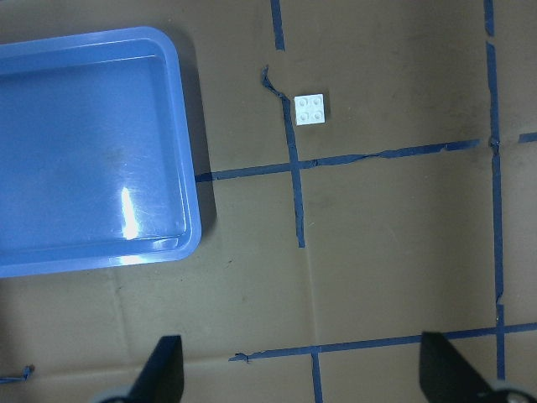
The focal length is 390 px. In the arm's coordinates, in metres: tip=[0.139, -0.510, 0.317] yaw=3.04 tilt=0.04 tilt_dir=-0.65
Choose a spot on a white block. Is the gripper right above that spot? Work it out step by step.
White block: pixel (308, 107)
Going straight down, the gripper lands at: (288, 224)
Gap right in the image: about 0.024 m
Gap up in the image: about 0.136 m
Image right, in the arm's axes = (cos(yaw), sin(yaw)) = (cos(3.04), sin(3.04)) = (-0.995, 0.101)
Image up, in the arm's axes = (-sin(yaw), cos(yaw)) = (-0.101, -0.995)
Move = gap right * image right + gap up * image up = 0.024 * (-0.995, 0.101) + 0.136 * (-0.101, -0.995) = (-0.038, -0.133) m
New position = tip + move = (0.139, -0.510) + (-0.038, -0.133) = (0.101, -0.643) m
Distance to move = sqrt((-0.038)^2 + (-0.133)^2) = 0.138 m
Lined up (within 0.02 m)? 0.138 >= 0.02, so no
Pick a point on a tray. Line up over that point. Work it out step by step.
Tray: pixel (97, 184)
Going straight down, the gripper lands at: (288, 224)
Gap right in the image: about -0.233 m
Gap up in the image: about 0.054 m
Image right, in the arm's axes = (cos(yaw), sin(yaw)) = (cos(3.04), sin(3.04)) = (-0.995, 0.101)
Image up, in the arm's axes = (-sin(yaw), cos(yaw)) = (-0.101, -0.995)
Move = gap right * image right + gap up * image up = -0.233 * (-0.995, 0.101) + 0.054 * (-0.101, -0.995) = (0.226, -0.077) m
New position = tip + move = (0.139, -0.510) + (0.226, -0.077) = (0.365, -0.587) m
Distance to move = sqrt(0.226^2 + (-0.077)^2) = 0.239 m
Already lined up (within 0.02 m)? 0.239 >= 0.02, so no
